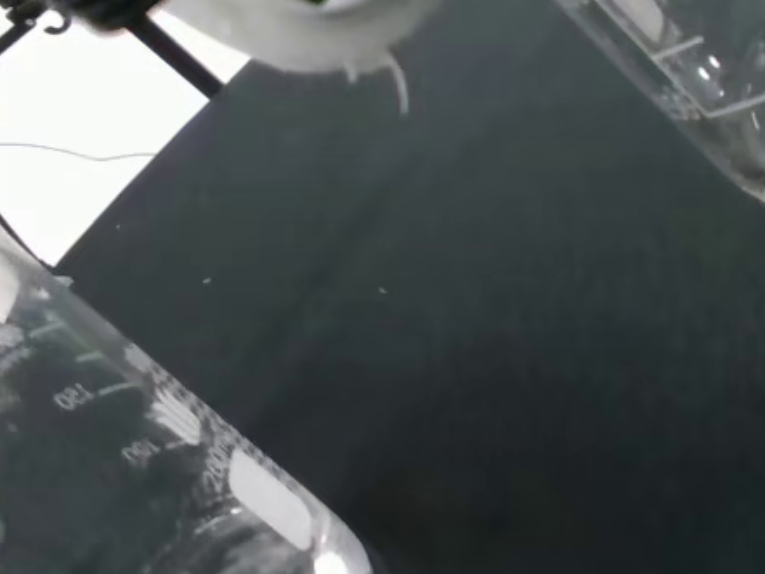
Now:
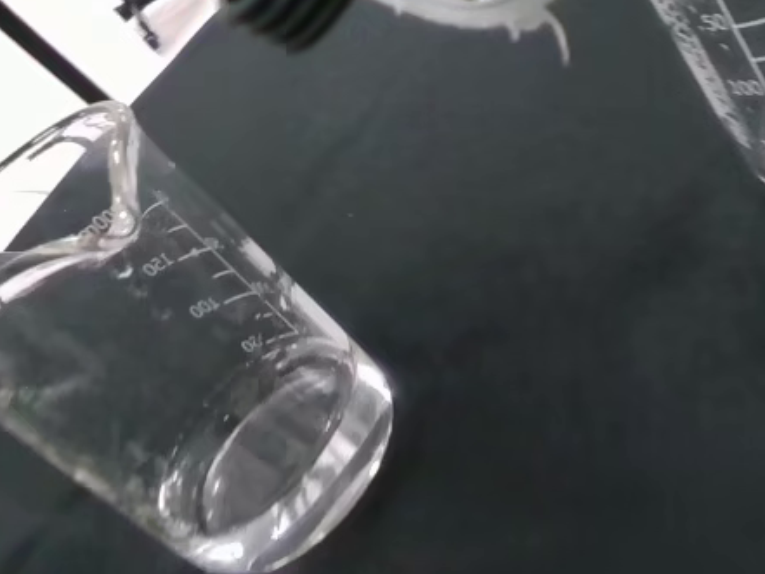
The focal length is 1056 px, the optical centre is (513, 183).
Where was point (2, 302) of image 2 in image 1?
out of view
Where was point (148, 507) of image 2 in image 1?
out of view
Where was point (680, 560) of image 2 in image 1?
out of view
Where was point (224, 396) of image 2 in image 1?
out of view
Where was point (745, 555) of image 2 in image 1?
out of view
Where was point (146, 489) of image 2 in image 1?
out of view
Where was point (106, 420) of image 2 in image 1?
out of view
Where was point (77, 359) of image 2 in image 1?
out of view
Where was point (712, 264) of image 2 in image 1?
out of view
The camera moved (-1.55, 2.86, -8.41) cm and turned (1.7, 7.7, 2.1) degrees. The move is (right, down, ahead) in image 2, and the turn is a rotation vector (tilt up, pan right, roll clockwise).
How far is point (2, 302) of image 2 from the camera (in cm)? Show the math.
Match in image 1: out of view, so can't triangulate
Estimated depth ≈ 20.1 cm
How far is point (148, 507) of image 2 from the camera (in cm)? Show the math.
Match in image 1: out of view, so can't triangulate
Estimated depth ≈ 23.9 cm
